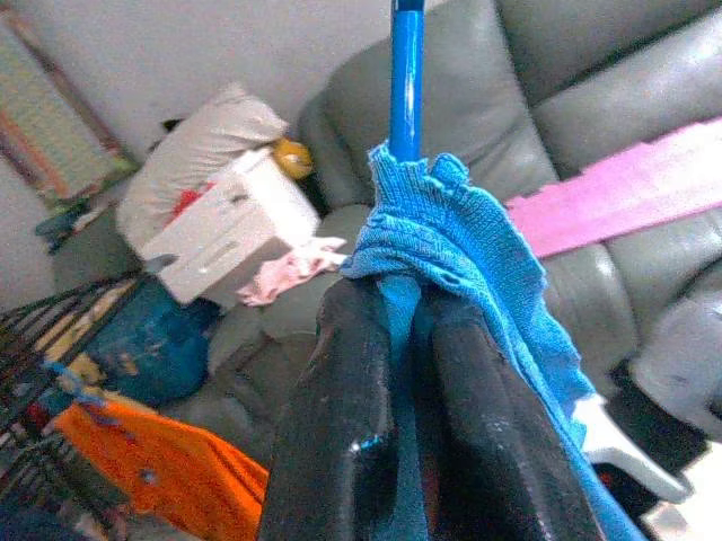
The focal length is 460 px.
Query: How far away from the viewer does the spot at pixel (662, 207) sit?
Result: 91.5 cm
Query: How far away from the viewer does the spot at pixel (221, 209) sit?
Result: 111.5 cm
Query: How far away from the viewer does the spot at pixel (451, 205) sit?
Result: 9.5 cm
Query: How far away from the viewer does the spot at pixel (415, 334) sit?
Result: 8.2 cm
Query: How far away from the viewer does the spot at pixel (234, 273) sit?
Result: 116.2 cm
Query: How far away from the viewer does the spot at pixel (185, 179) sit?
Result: 128.1 cm
